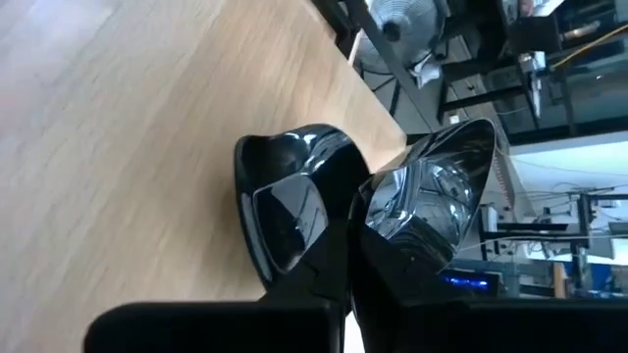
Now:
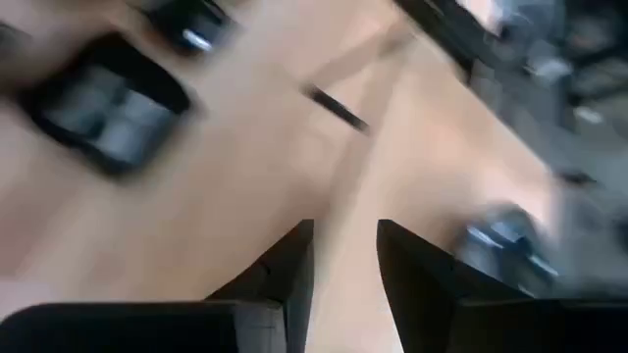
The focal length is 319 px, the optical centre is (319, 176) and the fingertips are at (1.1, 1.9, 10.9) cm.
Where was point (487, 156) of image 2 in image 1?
[329, 102]
